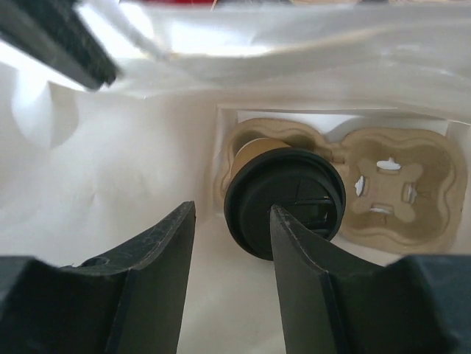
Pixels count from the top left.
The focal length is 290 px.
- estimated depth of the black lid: 8 inches.
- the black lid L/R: Right.
